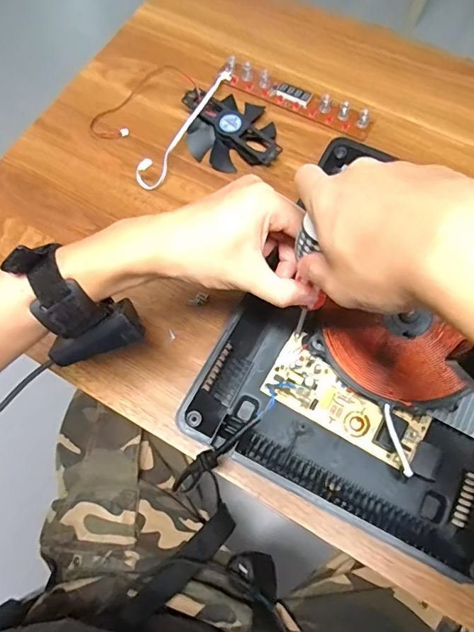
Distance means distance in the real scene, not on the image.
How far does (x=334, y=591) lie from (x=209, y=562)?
15.5cm

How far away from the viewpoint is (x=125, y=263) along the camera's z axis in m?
0.309

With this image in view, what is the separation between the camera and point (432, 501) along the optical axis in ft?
1.312

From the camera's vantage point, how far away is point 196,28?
24.96 inches

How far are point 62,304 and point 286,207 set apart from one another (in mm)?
165

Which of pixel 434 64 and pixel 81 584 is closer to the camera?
pixel 81 584

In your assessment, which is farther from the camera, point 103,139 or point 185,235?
point 103,139

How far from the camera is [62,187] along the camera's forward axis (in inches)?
21.55

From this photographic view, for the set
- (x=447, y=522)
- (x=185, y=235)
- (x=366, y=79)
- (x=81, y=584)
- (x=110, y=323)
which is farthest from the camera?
(x=366, y=79)

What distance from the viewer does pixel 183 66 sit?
0.611 m

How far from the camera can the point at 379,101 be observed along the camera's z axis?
0.576m

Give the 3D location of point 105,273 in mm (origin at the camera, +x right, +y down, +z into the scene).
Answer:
(-87, -28, 309)

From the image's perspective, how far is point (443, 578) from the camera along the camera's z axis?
1.302 feet

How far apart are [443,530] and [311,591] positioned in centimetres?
26.1

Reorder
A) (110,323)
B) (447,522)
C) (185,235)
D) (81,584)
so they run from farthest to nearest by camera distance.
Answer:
(81,584) → (447,522) → (110,323) → (185,235)

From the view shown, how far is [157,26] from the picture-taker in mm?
623

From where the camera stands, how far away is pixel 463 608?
0.394 meters

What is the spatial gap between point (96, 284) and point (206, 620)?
0.416m

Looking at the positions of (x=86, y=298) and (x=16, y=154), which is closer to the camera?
(x=86, y=298)

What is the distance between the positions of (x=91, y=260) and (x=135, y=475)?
346 millimetres

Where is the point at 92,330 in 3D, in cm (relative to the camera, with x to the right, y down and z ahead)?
(-10.8, 1.1, 34.9)

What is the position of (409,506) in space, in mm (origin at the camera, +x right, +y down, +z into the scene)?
(148, 164, 401)

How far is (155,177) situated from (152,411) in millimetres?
273
